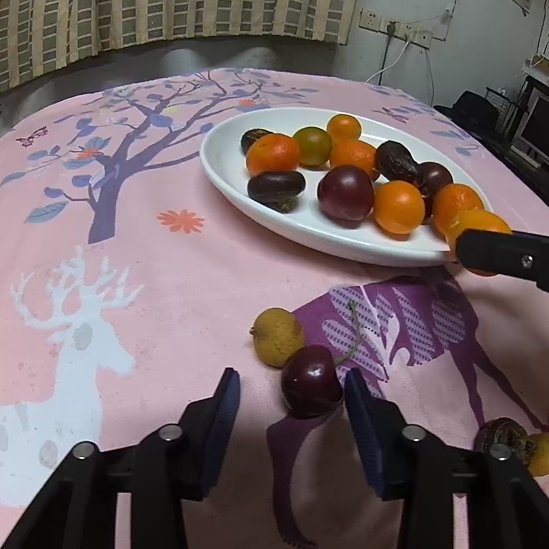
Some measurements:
### Does moving the yellow longan leftward, as the camera sees it, eat into the gap between it and the dark wrinkled fruit located at (503, 431)? Format: JSON
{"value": "no"}

### Which side of the yellow longan, right or left in the camera view, faces away from the orange fruit located at (476, 226)? Format: JSON
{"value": "left"}

### If this photo were printed on thin paper and viewed from the front, which side would the orange fruit located at (476, 226) be on, right or left? Format: JSON
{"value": "right"}

### If you numbered the dark wrinkled fruit located at (503, 431) and the dark cherry located at (312, 380) from left to right, which would get number 1: the dark wrinkled fruit located at (503, 431) or the dark cherry located at (312, 380)? Format: JSON
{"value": "the dark cherry"}

